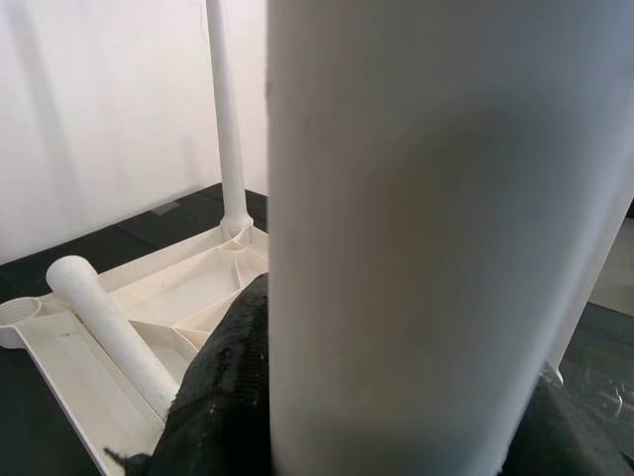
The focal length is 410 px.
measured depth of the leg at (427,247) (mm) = 53
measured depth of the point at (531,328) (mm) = 62
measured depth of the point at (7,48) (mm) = 498
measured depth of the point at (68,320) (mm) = 430
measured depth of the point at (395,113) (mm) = 53
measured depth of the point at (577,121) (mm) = 53
